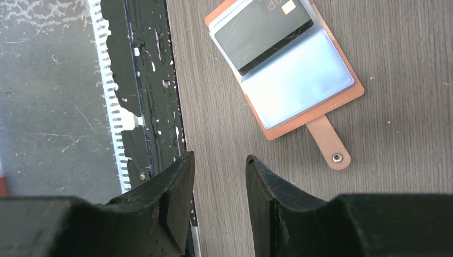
Query: Need to know: does aligning with the black credit card require a leftward move of the jaws?
[1] No
[2] Yes
Result: 1
